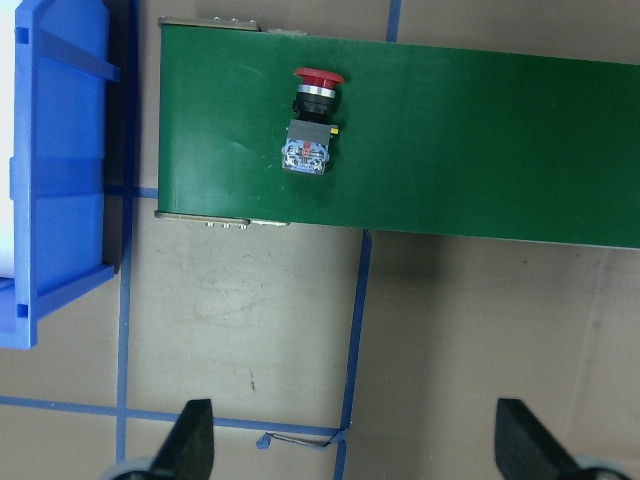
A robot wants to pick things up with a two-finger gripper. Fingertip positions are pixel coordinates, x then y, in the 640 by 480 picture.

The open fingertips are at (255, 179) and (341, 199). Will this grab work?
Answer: No

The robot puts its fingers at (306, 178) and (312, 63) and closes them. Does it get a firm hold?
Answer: Yes

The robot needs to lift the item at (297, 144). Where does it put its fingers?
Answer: [[279, 131], [345, 131]]

